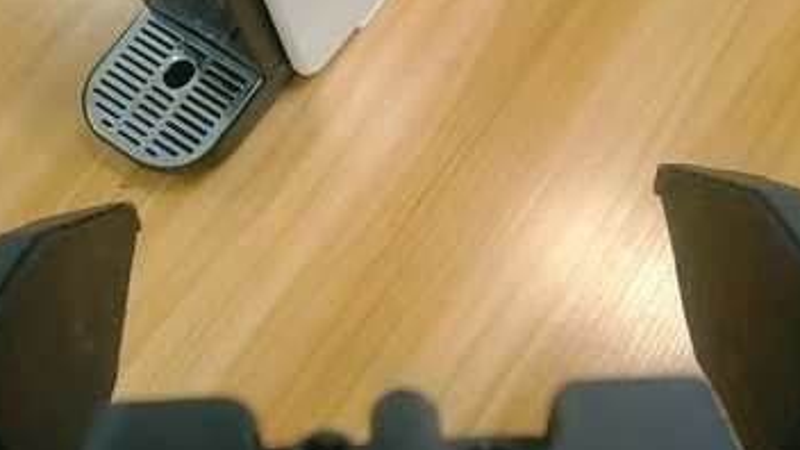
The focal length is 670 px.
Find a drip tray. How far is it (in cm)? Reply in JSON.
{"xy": [169, 94], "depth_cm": 36.2}
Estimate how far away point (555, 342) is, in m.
0.345
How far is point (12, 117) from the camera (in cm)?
39.2
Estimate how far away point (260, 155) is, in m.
0.379
